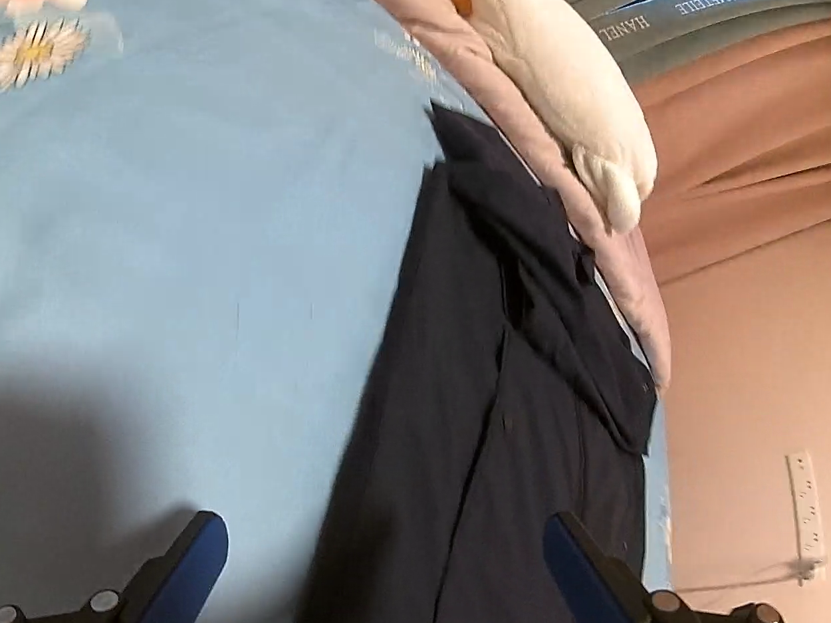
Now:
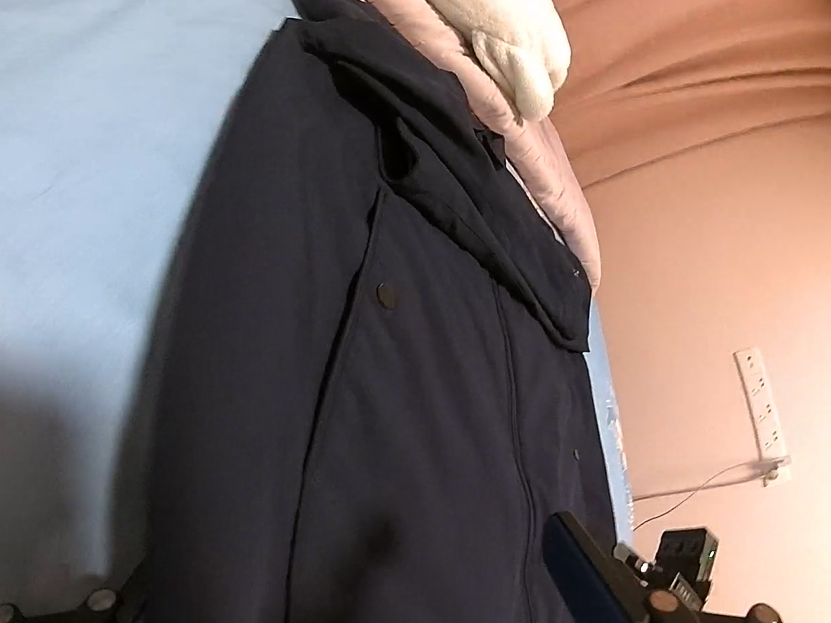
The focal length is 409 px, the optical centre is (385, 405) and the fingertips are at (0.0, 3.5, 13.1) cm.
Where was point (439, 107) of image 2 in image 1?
[552, 256]
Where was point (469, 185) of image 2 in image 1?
[567, 320]
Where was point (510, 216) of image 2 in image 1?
[594, 341]
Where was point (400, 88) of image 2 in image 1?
[523, 238]
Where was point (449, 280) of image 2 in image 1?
[546, 403]
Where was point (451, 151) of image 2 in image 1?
[556, 290]
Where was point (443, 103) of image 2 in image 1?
[555, 252]
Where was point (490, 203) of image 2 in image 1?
[581, 333]
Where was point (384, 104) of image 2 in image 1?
[508, 248]
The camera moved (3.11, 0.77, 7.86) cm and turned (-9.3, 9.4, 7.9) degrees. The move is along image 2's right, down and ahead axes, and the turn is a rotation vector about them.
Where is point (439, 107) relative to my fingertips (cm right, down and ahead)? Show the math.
Match in image 1: (552, 256)
Lens distortion: too large to triangulate
Depth ≈ 21.7 cm
Right of the camera ≈ 3.6 cm
Down from the camera ≈ -19.9 cm
From the fingertips = (right, down, depth) - fingertips = (3.6, -19.9, 21.7) - (0.0, 3.5, 13.1) = (3.6, -23.4, 8.6) cm
Between the fingers? no
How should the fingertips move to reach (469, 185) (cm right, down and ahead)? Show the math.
Match in image 1: (567, 320)
Lens distortion: too large to triangulate
Depth ≈ 25.9 cm
Right of the camera ≈ 6.1 cm
Down from the camera ≈ -15.8 cm
From the fingertips = (right, down, depth) - fingertips = (6.1, -15.8, 25.9) - (0.0, 3.5, 13.1) = (6.1, -19.3, 12.8) cm
Between the fingers? no
